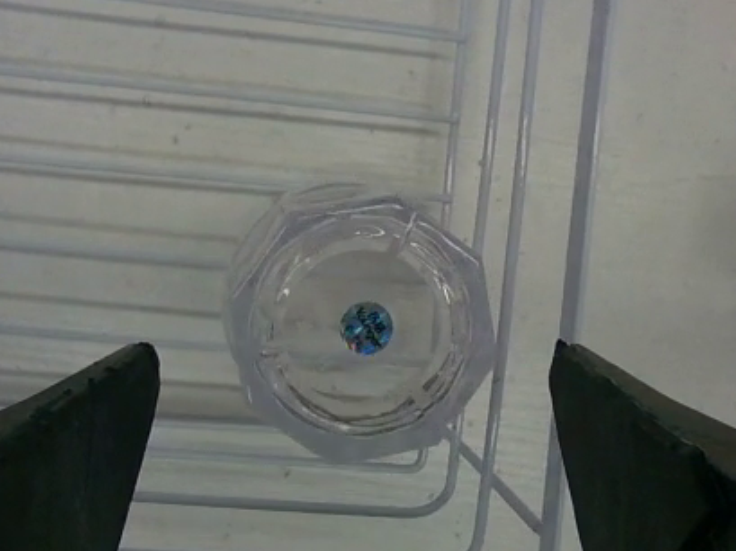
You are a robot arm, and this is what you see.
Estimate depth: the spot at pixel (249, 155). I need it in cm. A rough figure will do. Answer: The depth is 28 cm.
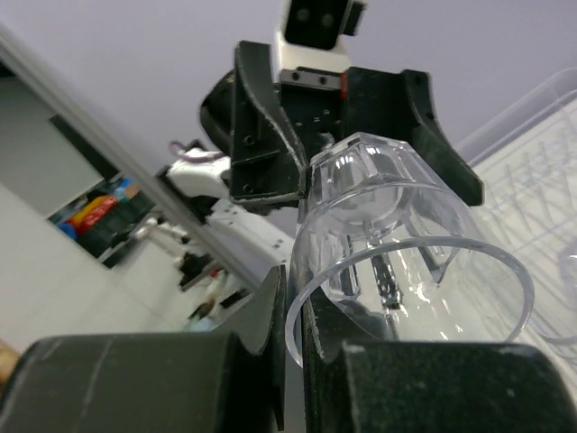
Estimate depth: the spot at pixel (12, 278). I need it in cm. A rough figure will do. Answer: The depth is 218 cm.
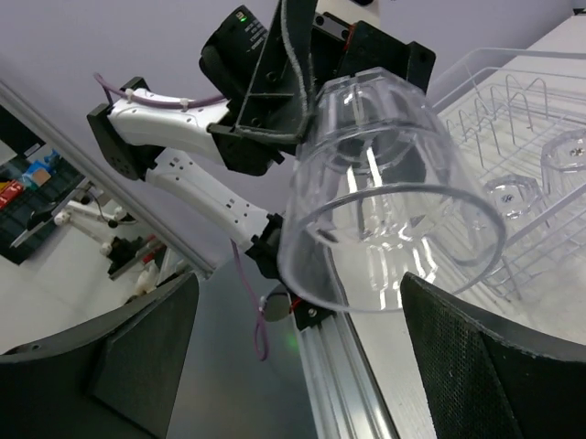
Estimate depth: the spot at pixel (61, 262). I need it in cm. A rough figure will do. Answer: The depth is 272 cm.
